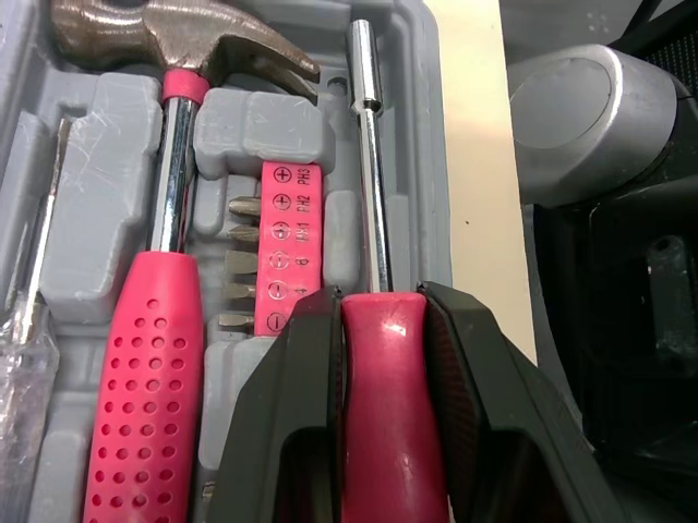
depth to the spot at (344, 286) ... 111 mm.
the spot at (324, 215) depth ... 117 mm.
est. distance the spot at (259, 392) to the spot at (348, 101) ... 87 mm.
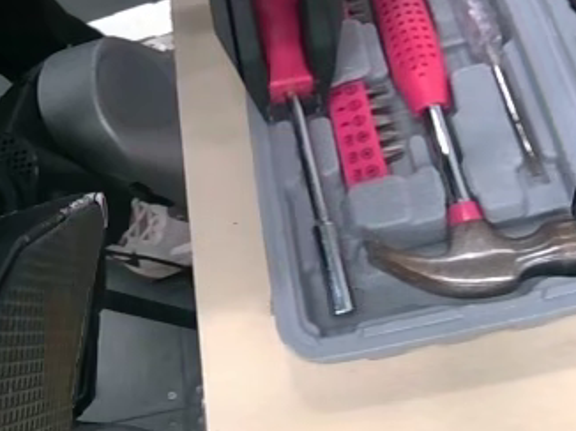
depth to the spot at (454, 23) ... 287 mm.
the spot at (569, 350) depth ... 237 mm.
est. distance the spot at (202, 198) to the spot at (454, 23) ... 129 mm.
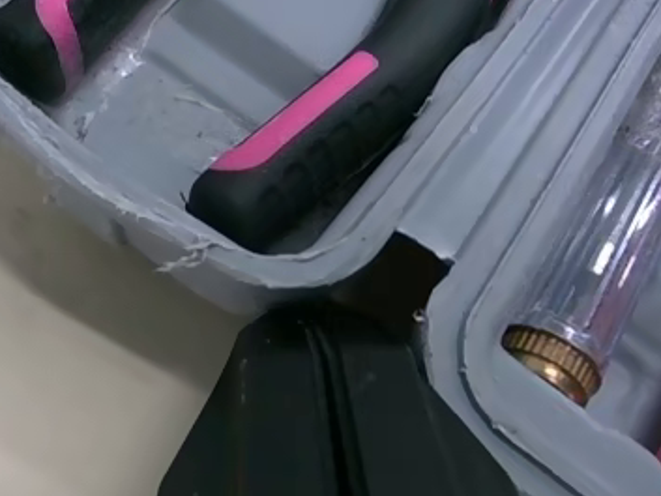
depth to the spot at (62, 193) ... 80 mm.
the spot at (633, 433) depth ... 99 mm.
est. distance the spot at (382, 452) to the spot at (545, 203) ... 44 mm.
